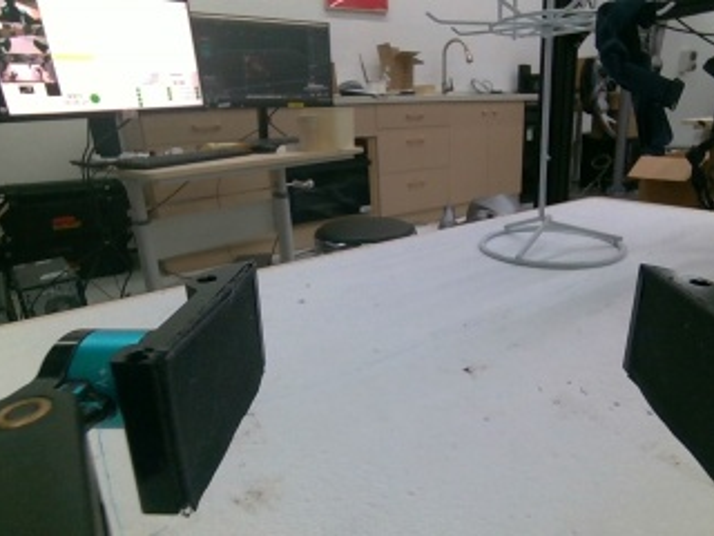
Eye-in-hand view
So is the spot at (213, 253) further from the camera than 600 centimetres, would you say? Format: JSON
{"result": false}
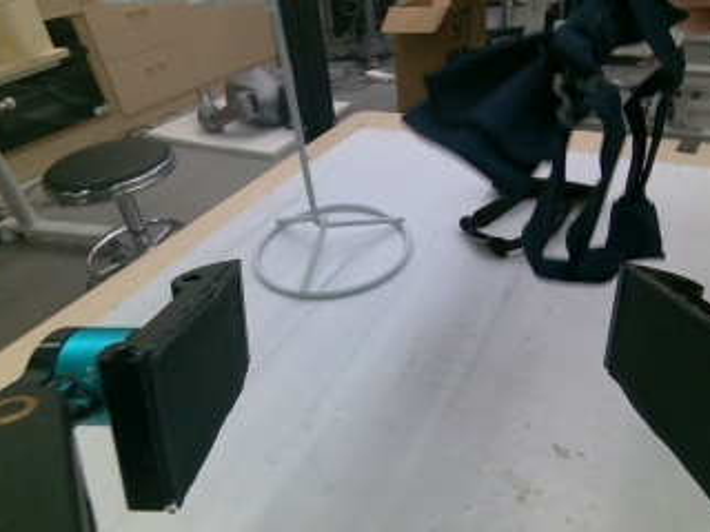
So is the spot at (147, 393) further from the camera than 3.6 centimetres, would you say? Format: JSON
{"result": true}
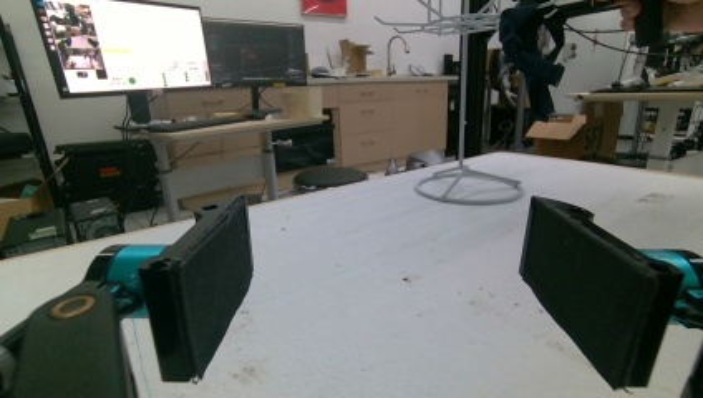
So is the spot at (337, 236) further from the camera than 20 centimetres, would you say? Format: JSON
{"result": true}
